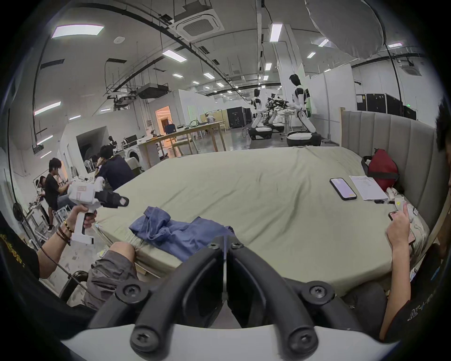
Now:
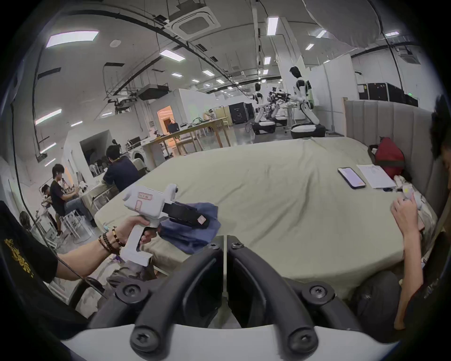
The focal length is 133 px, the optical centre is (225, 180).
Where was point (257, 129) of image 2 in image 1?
[253, 134]
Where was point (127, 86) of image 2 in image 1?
[128, 83]
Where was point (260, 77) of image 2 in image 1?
[260, 82]
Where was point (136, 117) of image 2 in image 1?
[134, 115]
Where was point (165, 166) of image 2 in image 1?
[160, 167]
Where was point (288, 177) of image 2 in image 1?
[279, 185]
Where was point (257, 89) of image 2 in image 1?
[256, 95]
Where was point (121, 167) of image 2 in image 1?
[115, 165]
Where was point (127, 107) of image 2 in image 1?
[126, 104]
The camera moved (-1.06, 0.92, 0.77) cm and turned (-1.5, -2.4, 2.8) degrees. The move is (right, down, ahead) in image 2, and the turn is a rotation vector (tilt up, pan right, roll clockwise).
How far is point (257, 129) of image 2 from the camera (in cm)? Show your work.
Match in image 1: (253, 134)
Lens distortion: small
With the camera's turn undone = (253, 134) rotated by (1.5, 2.4, -2.8) degrees = (257, 128)
Shift in y = 128 − 129 = -1 px, too small to triangulate
Depth ≈ 366.3 cm
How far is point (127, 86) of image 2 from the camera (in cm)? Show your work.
Match in image 1: (128, 83)
Lens distortion: too large to triangulate
Depth ≈ 468.8 cm
